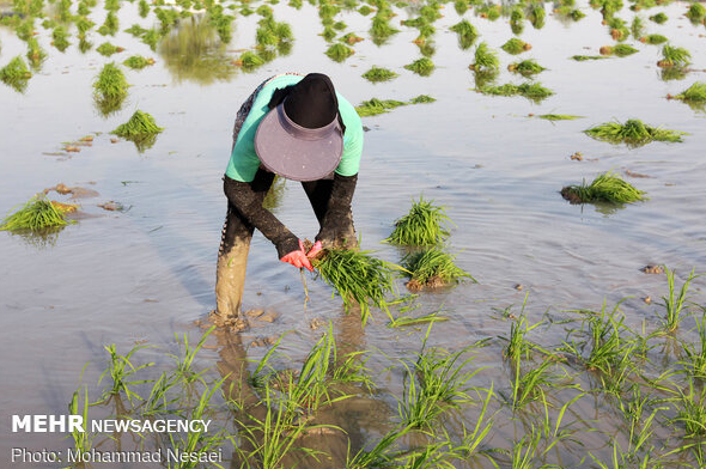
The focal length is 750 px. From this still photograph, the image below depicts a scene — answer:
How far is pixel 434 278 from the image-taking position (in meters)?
5.48

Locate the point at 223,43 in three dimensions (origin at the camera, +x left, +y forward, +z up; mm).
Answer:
(3504, 20257, 5151)

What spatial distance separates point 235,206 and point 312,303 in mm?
1238

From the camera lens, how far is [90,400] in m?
4.04

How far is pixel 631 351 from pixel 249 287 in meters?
2.76

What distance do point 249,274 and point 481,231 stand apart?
2.12 metres

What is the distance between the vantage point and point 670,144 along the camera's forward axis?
9248 millimetres

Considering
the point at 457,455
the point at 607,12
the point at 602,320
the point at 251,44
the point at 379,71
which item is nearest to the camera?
the point at 457,455

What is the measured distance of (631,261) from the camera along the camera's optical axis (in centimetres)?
577

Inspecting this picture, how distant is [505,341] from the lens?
4.58 m

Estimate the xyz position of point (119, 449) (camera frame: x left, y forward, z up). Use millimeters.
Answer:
(1126, 3617, -1034)

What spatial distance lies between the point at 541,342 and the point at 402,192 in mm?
3561

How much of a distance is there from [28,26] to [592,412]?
74.9 feet

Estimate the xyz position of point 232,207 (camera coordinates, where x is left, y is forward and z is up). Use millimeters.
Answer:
(735, 4587, 165)

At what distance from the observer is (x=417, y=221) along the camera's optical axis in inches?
254

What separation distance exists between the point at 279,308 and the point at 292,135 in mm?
1948

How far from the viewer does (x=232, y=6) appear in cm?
2936

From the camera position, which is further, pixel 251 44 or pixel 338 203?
pixel 251 44

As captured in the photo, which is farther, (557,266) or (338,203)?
(557,266)

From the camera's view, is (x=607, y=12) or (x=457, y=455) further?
(x=607, y=12)

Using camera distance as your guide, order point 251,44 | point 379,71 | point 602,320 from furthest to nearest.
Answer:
point 251,44, point 379,71, point 602,320

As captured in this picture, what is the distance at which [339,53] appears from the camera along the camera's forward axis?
679 inches

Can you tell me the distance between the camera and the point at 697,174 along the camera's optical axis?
7984mm
